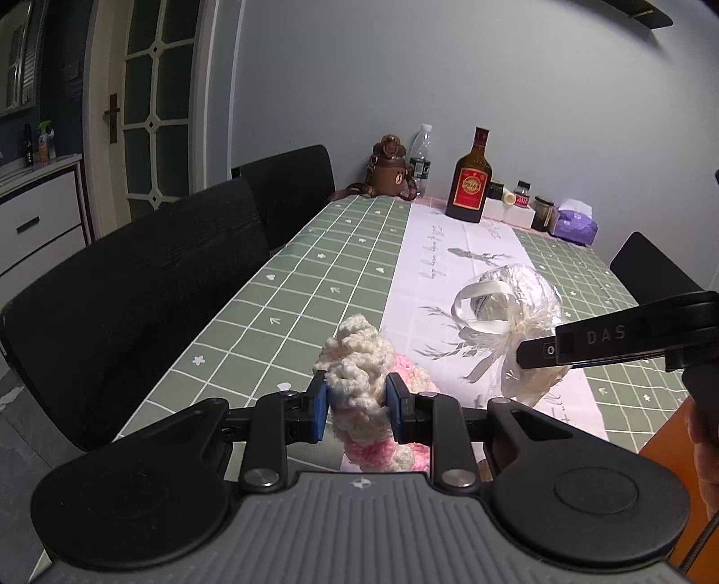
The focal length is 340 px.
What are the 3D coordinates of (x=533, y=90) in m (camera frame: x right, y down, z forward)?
(0.507, -0.612, 0.747)

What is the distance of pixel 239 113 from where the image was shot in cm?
95.3

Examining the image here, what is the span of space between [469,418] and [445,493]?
0.042 m

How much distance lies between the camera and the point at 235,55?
83.7cm

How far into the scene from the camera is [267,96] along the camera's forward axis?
35.76 inches

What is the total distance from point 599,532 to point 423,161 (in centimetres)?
98.5

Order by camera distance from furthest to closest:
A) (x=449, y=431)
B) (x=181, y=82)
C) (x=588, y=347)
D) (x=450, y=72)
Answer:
(x=181, y=82), (x=450, y=72), (x=588, y=347), (x=449, y=431)

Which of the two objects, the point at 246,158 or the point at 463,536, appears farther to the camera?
the point at 246,158

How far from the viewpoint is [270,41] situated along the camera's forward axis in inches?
31.68

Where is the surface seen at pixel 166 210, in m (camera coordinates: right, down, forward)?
(-0.239, -0.110, 0.353)

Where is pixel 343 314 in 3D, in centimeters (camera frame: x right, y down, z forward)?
(-2.1, 1.8, 42.7)

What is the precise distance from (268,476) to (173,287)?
0.347 m

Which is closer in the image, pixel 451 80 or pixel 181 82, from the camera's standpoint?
pixel 451 80

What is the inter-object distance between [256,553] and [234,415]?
0.058 m

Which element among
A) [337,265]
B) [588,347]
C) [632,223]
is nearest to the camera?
[588,347]

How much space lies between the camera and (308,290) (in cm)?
46.3

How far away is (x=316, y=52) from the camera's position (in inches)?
31.91

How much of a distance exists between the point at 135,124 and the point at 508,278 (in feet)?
5.427

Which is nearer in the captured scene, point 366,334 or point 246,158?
point 366,334

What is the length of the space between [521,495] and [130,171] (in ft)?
5.851

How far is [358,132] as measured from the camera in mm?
925

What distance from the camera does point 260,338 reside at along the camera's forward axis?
0.367 metres

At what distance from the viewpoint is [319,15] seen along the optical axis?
740mm
